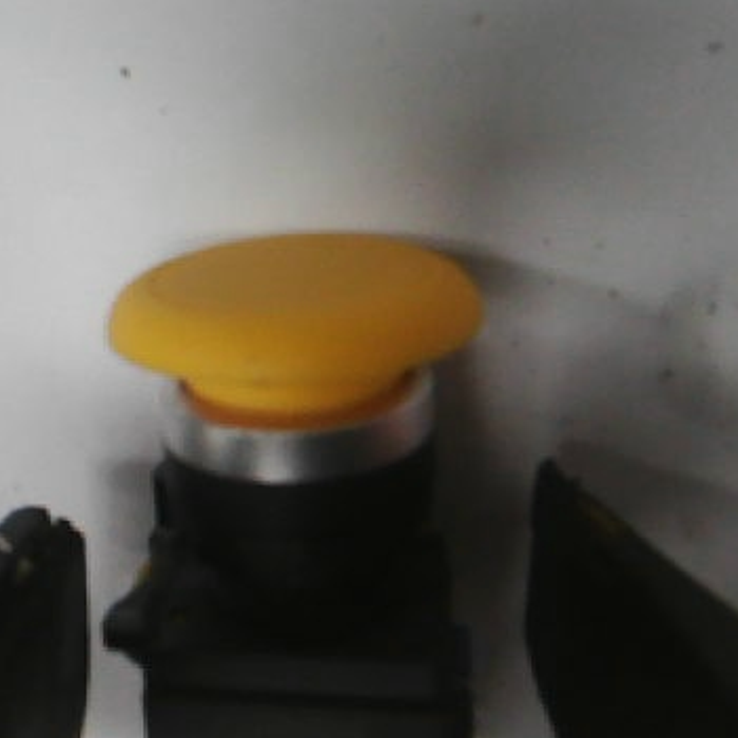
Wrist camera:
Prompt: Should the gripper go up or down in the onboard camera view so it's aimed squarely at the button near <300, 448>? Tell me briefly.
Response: That's a move up.

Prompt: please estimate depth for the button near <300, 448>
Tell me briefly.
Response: 100 millimetres or so.

